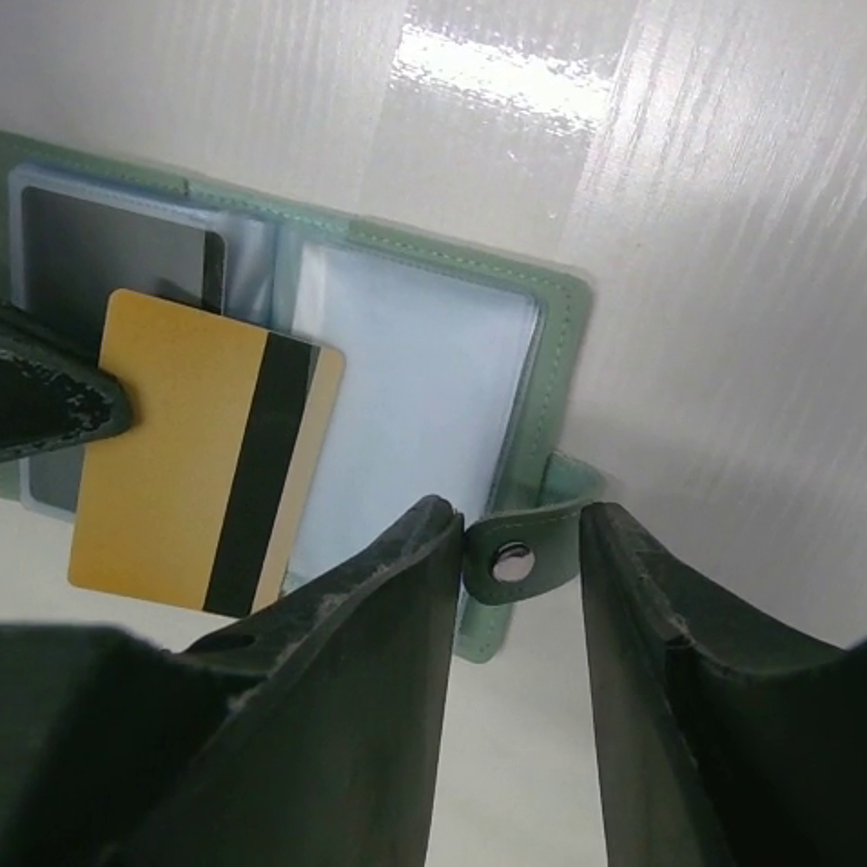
[request] If you use the gold card as a reference, is the card holder near <456, 336> on the left or the right in the photo?
[reply] right
[request] The gold card remains still. In the picture, must the card holder near <456, 336> travel down or up to get to it?
[reply] down
[request] Does the width of the gold card exceed 2.2 centimeters?
[reply] yes
